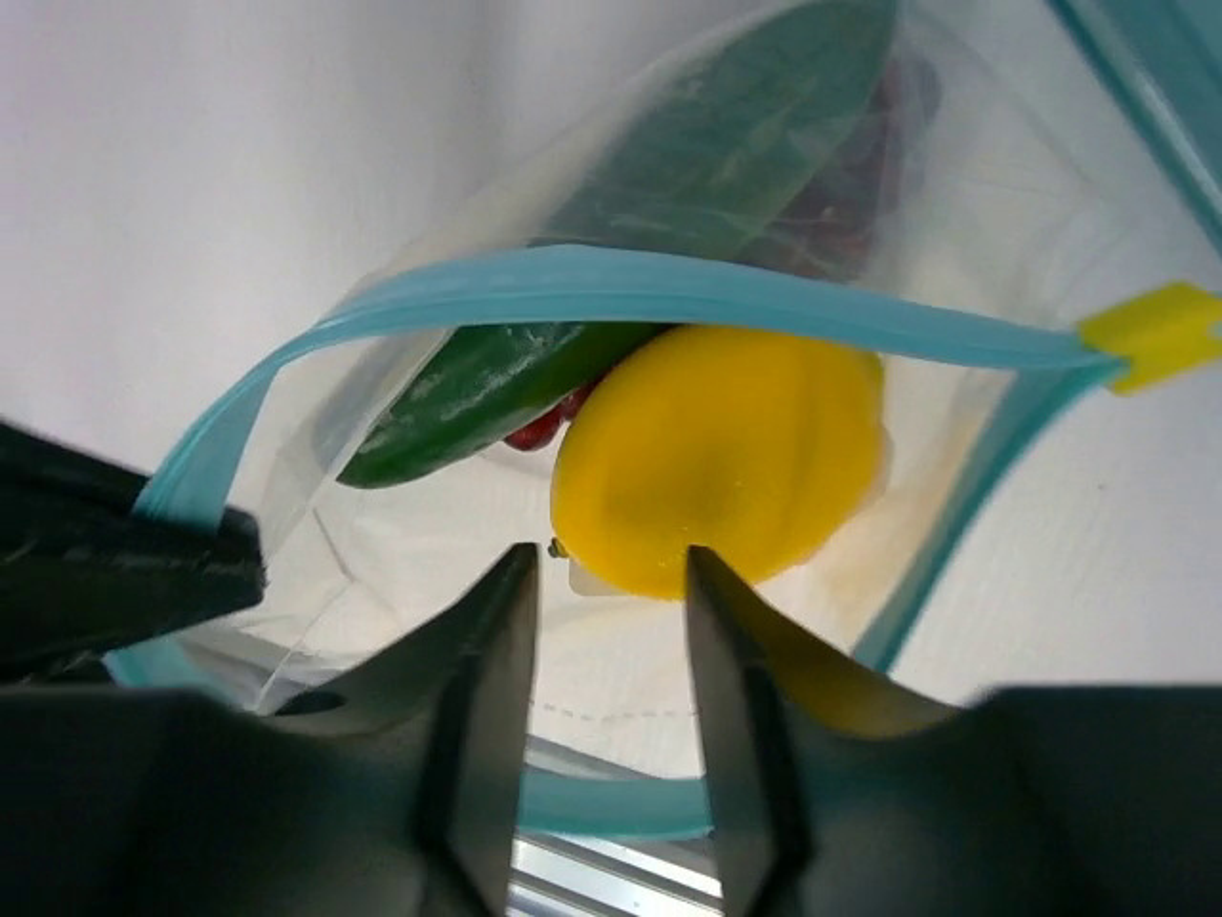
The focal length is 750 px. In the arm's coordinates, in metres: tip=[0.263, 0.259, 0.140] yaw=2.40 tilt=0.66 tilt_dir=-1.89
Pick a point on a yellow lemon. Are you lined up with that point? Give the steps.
Yellow lemon: pixel (736, 440)
Going straight down, the gripper lands at: (650, 514)
Error right in the image ≈ 0.019 m
Error up in the image ≈ 0.018 m
Image right, in the arm's axes = (cos(yaw), sin(yaw)) = (cos(2.40), sin(2.40)) = (-0.737, 0.675)
Image up, in the arm's axes = (-sin(yaw), cos(yaw)) = (-0.675, -0.737)
Move = error right × image right + error up × image up = 0.019 × (-0.737, 0.675) + 0.018 × (-0.675, -0.737) = (-0.026, 0.000) m
Target = tip + move = (0.263, 0.259) + (-0.026, 0.000) = (0.237, 0.259) m
Distance to move = √((-0.026)² + 0.000²) = 0.026 m
Lined up (within 0.02 m)? 0.026 ≥ 0.02, so no
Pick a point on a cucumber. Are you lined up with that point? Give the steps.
Cucumber: pixel (499, 371)
Going straight down, the gripper lands at: (650, 514)
Error right in the image ≈ -0.036 m
Error up in the image ≈ 0.032 m
Image right, in the arm's axes = (cos(yaw), sin(yaw)) = (cos(2.40), sin(2.40)) = (-0.737, 0.675)
Image up, in the arm's axes = (-sin(yaw), cos(yaw)) = (-0.675, -0.737)
Move = error right × image right + error up × image up = -0.036 × (-0.737, 0.675) + 0.032 × (-0.675, -0.737) = (0.005, -0.048) m
Target = tip + move = (0.263, 0.259) + (0.005, -0.048) = (0.268, 0.211) m
Distance to move = √(0.005² + (-0.048)²) = 0.048 m
Lined up (within 0.02 m)? 0.048 ≥ 0.02, so no
